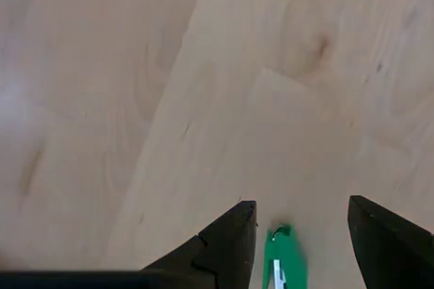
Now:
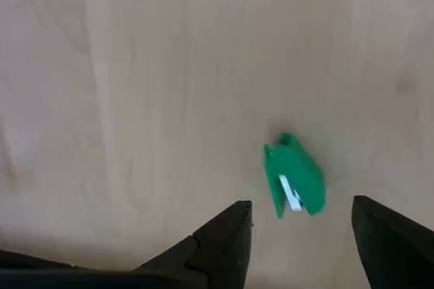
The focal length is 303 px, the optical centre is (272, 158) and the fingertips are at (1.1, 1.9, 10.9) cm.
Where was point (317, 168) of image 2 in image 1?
[304, 258]
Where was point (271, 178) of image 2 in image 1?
[267, 260]
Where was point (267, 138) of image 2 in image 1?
[270, 225]
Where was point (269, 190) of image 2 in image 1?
[262, 270]
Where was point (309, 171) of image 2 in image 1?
[299, 258]
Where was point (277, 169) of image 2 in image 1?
[274, 252]
